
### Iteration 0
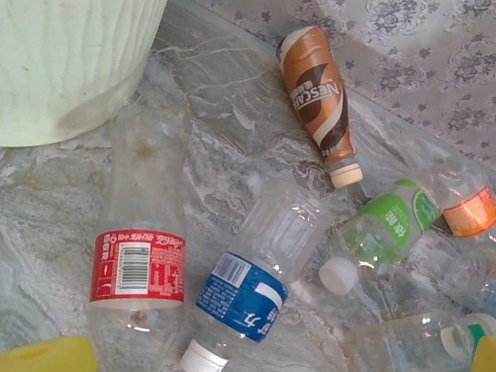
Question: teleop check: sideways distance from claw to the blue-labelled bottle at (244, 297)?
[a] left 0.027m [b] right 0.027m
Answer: a

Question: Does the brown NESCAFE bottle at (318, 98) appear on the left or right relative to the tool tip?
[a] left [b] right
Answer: b


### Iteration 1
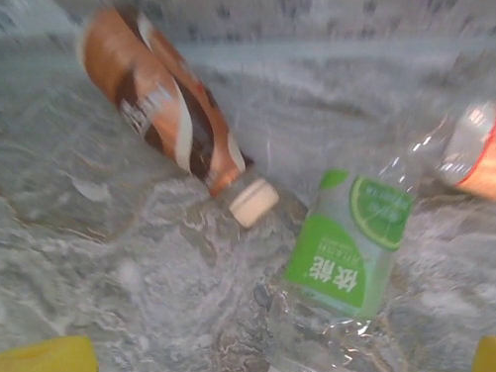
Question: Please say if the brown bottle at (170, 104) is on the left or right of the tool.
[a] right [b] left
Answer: b

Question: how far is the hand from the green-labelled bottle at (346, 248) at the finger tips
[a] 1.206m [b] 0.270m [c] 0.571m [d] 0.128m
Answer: d


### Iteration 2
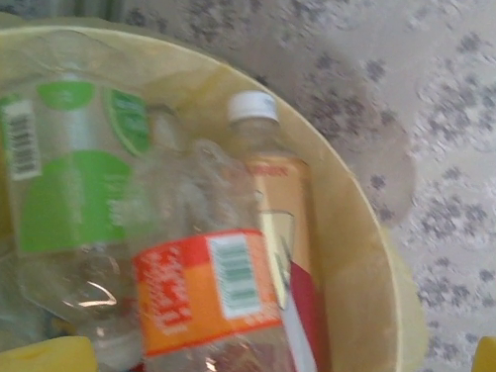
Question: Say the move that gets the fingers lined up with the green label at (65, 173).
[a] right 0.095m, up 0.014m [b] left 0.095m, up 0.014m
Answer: b


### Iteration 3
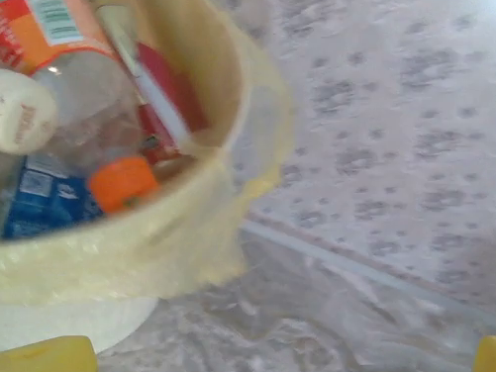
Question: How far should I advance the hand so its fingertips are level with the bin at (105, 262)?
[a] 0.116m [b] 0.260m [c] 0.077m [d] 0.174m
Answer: c

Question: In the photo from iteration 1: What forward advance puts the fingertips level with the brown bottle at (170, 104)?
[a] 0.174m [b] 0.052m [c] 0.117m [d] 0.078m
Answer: a

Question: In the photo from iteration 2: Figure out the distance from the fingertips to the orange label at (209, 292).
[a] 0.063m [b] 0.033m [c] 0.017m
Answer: a

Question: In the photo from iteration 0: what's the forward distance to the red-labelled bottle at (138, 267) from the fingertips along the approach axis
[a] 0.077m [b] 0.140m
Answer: b

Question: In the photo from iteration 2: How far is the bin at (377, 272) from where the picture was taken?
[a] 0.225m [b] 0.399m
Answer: a

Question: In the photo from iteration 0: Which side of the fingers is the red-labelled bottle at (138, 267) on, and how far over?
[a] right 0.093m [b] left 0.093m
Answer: b

